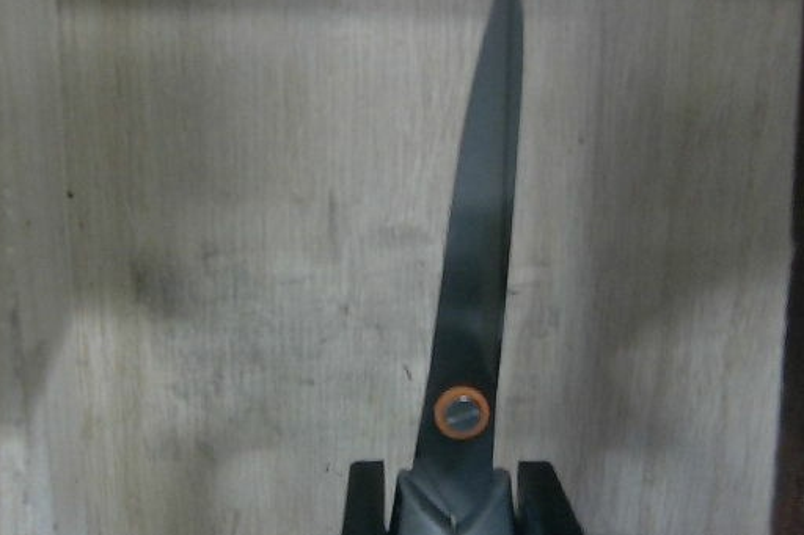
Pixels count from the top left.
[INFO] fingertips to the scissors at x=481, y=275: 57 millimetres.
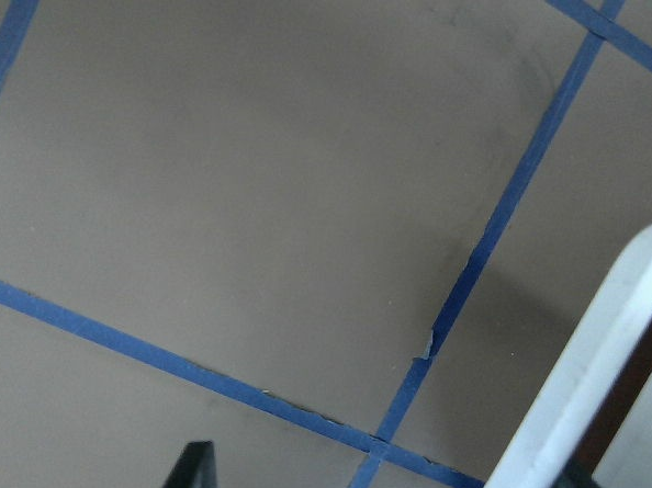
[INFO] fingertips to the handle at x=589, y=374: 73 millimetres.
